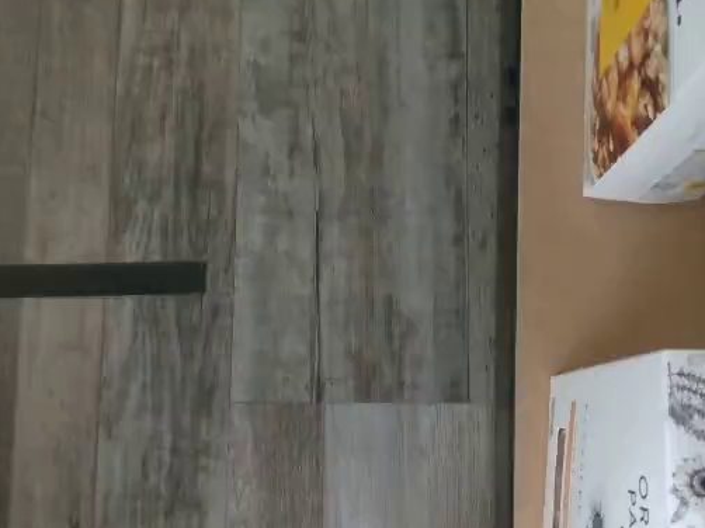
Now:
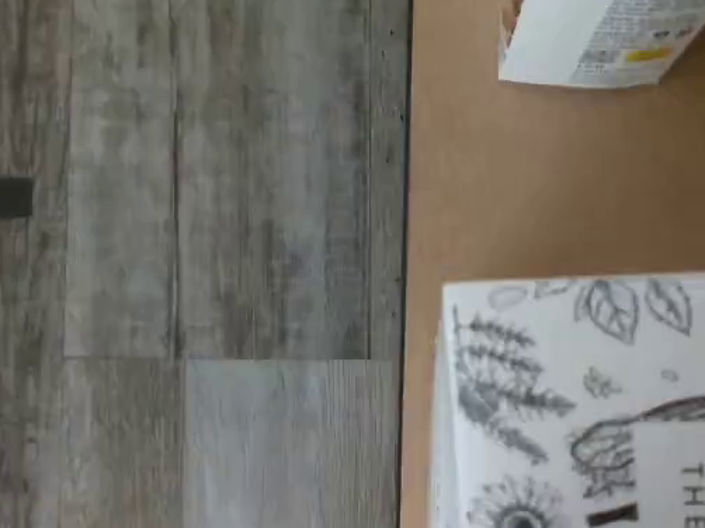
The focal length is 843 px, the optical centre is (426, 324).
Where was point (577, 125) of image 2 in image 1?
[642, 229]
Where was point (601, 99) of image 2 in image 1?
[659, 210]
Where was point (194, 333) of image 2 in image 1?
[331, 383]
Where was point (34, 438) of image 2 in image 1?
[205, 467]
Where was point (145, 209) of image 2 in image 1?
[293, 286]
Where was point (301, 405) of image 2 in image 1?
[415, 439]
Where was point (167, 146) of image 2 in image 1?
[311, 238]
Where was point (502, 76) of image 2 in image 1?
[586, 194]
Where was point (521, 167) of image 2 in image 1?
[601, 260]
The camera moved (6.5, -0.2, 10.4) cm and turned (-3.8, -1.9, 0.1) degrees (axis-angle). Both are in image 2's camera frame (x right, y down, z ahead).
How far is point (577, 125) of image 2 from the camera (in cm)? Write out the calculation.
Same point in image 1: (642, 229)
Lens distortion: small
With the camera's turn undone = (642, 229) rotated by (3.8, 1.9, -0.1) degrees = (674, 170)
Parallax in x = 674 − 577 = 97 px
Pixels from centre = 674 − 426 = 248 px
Depth = (focal length × move right − pixels from centre × move ahead) ÷ parallax = (843 × 6.5 − 248 × 10.4) ÷ 97 = (5479.5 − 2579.2) ÷ 97 = 2900.3 ÷ 97 = 29.9 cm
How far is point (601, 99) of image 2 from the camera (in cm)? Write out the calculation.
Same point in image 1: (659, 210)
Lens distortion: small
With the camera's turn undone = (659, 210) rotated by (3.8, 1.9, -0.1) degrees = (692, 151)
Parallax in x = 692 − 601 = 91 px
Pixels from centre = 692 − 426 = 266 px
Depth = (focal length × move right − pixels from centre × move ahead) ÷ parallax = (843 × 6.5 − 266 × 10.4) ÷ 91 = (5479.5 − 2766.4) ÷ 91 = 2713.1 ÷ 91 = 29.8 cm
